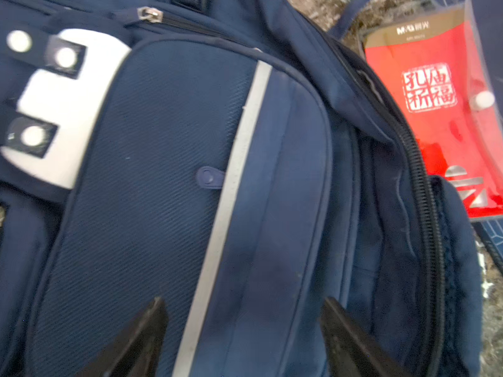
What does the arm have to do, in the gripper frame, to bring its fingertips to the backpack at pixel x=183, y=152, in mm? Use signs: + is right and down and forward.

-36, -48, 61

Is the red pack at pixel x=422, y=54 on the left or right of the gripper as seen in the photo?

right

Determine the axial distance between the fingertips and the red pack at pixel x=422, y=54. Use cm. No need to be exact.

15

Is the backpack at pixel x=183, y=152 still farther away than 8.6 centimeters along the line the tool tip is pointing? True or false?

false

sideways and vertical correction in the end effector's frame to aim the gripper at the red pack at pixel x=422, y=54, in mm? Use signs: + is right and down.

154, -102

